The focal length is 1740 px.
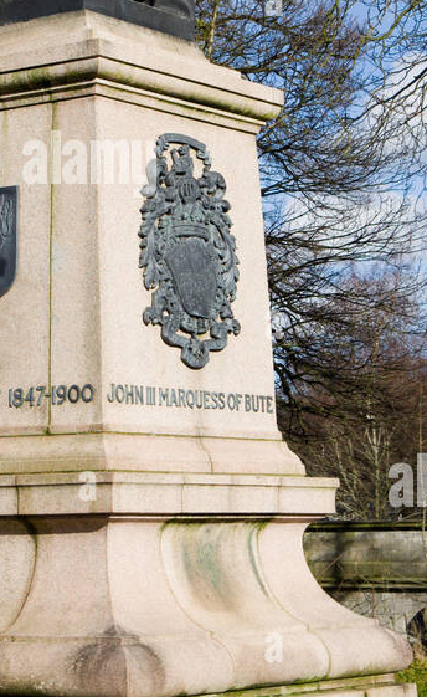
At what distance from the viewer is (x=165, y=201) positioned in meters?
7.02

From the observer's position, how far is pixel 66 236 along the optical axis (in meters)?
6.69

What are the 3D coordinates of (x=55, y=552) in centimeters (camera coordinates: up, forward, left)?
(-74, 641, 58)

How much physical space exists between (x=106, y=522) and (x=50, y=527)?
10.1 inches

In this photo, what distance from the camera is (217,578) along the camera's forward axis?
271 inches

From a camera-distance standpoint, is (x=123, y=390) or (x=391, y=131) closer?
(x=123, y=390)

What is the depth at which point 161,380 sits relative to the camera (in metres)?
6.85

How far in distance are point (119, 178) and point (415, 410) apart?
27.8 meters

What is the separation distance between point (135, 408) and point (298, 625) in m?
1.13

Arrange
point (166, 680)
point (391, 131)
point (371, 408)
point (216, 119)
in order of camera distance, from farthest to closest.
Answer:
1. point (371, 408)
2. point (391, 131)
3. point (216, 119)
4. point (166, 680)

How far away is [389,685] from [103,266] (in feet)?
7.30

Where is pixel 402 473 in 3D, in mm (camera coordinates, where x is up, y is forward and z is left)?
(-2551, 36364, -3862)

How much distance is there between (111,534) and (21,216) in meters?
1.36

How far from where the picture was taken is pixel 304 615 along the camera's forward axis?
7.21 metres

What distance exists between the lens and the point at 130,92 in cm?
690

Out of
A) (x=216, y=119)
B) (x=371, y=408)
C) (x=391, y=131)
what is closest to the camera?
(x=216, y=119)

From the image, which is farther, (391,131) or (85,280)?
(391,131)

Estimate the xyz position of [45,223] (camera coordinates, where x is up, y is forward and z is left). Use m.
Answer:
(0.49, 6.77, 0.66)

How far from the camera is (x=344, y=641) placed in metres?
7.17

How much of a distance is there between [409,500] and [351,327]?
37.8 ft

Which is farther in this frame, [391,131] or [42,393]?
[391,131]

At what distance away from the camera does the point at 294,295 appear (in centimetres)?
2368

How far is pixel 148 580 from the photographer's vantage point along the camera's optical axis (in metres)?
6.44
